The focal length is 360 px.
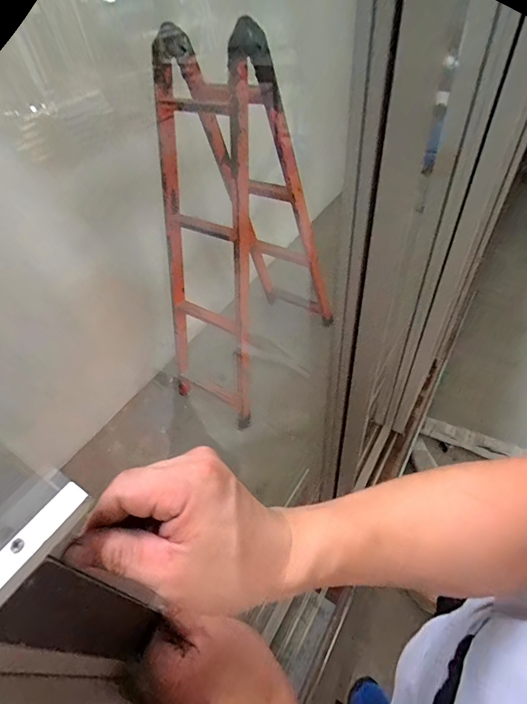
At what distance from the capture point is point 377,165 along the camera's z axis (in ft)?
1.265

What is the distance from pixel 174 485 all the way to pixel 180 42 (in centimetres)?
146.4

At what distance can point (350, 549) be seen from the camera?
23.8 centimetres

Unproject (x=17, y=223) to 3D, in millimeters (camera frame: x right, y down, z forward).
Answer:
(-928, -486, 1368)

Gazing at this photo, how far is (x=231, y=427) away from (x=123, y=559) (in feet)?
4.970

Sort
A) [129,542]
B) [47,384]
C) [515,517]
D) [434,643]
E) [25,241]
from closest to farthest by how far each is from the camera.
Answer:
[129,542]
[515,517]
[434,643]
[25,241]
[47,384]

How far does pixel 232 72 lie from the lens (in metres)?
1.080

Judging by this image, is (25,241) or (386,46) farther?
(25,241)

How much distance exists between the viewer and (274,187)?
1476mm

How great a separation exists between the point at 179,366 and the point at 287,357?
58.5 cm

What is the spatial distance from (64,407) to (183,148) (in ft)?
4.118

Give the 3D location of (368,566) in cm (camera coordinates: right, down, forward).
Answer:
(7.0, 14.3, 24.2)

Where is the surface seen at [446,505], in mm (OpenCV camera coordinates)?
(132, 110, 262)

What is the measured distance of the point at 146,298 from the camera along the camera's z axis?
1.671 metres

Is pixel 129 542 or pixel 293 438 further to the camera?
pixel 293 438

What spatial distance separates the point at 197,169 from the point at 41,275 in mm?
812

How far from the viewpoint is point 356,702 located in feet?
1.142

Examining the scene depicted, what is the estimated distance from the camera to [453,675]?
0.350 m

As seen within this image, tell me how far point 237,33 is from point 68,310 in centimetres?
117.1

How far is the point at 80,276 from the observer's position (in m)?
1.533

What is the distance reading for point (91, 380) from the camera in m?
1.651

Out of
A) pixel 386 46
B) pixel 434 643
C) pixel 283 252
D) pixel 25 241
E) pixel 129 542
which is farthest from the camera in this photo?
pixel 283 252
